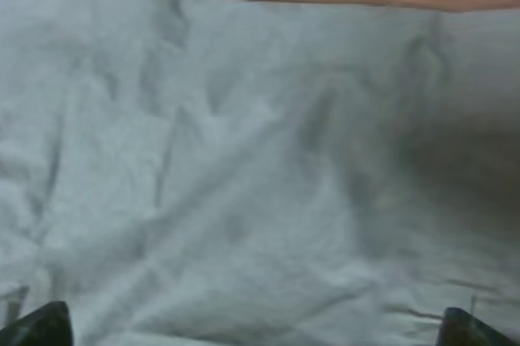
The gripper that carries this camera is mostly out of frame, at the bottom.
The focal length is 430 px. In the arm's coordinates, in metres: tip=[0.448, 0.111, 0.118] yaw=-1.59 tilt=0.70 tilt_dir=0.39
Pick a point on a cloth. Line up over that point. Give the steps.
Cloth: at (269, 176)
Going straight down, the gripper lands at: (336, 302)
Error right in the picture ~ -0.035 m
Error up in the picture ~ 0.066 m
Picture right, in the arm's axes = (cos(yaw), sin(yaw)) = (cos(-1.59), sin(-1.59)) = (-0.019, -1.000)
Picture up, in the arm's axes = (-sin(yaw), cos(yaw)) = (1.000, -0.019)
Move = error right * picture right + error up * picture up = -0.035 * (-0.019, -1.000) + 0.066 * (1.000, -0.019) = (0.067, 0.034) m
Goal = tip + move = (0.448, 0.111) + (0.067, 0.034) = (0.515, 0.145) m
Length of the move = sqrt(0.067**2 + 0.034**2) = 0.075 m
Lined up before the move (within 0.02 m)? 0.075 >= 0.02, so no
